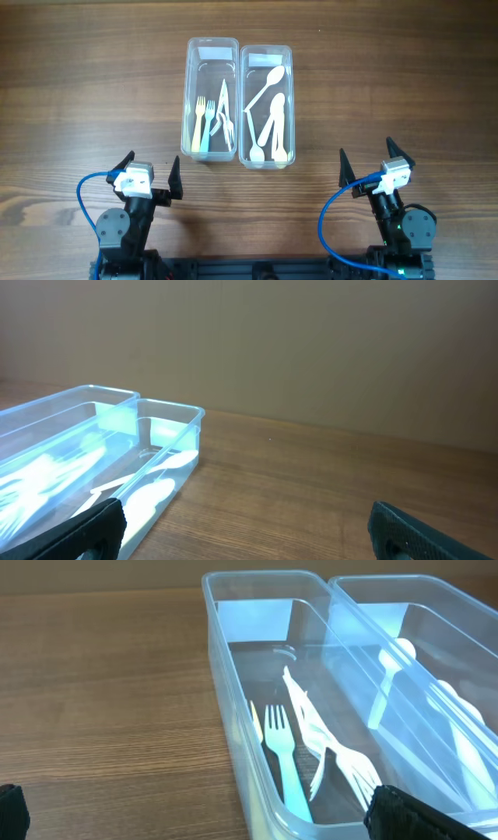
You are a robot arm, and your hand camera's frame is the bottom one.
From fingertips to the forks located at (x=284, y=765), what's the distance?
A: 13 centimeters
B: 23 centimeters
-> B
